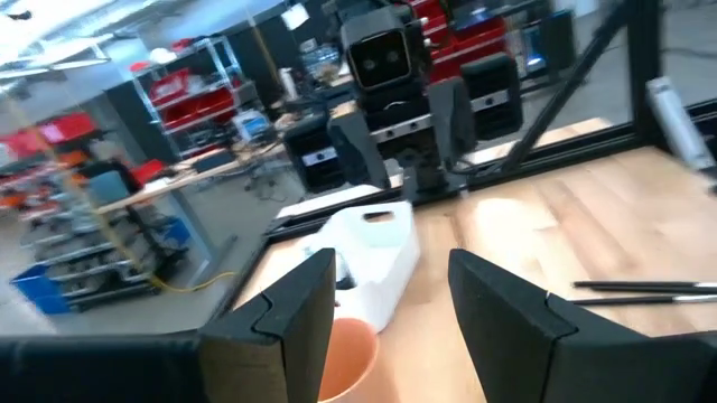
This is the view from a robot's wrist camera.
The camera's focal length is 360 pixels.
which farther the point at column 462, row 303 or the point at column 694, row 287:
The point at column 694, row 287.
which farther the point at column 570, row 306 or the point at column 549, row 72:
The point at column 549, row 72.
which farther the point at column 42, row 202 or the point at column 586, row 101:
The point at column 586, row 101.
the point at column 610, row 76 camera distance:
3.31 m.
